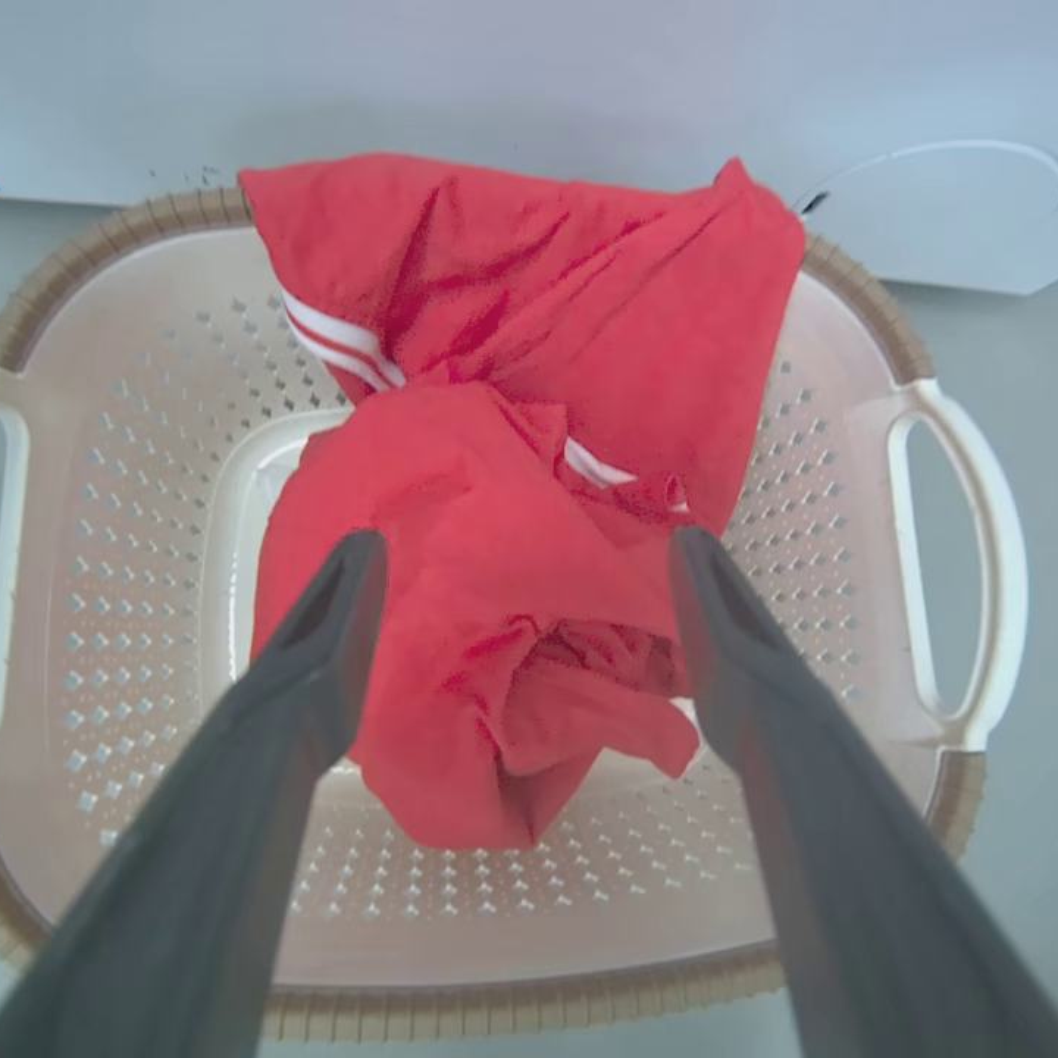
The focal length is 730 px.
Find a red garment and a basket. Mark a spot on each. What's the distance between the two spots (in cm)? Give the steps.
Red garment: pixel (535, 318), depth ≈ 26.2 cm
Basket: pixel (156, 394), depth ≈ 26.1 cm
Difference in the image plane ≈ 14.0 cm
Depth difference = 26.2 - 26.1 = 0.1 cm
Total distance = sqrt(difference in the image plane^2 + depth difference^2) = sqrt(14.0^2 + 0.1^2) = 14.0 cm
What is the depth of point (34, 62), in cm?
25.3
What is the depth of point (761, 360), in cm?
27.0
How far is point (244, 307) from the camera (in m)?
0.264
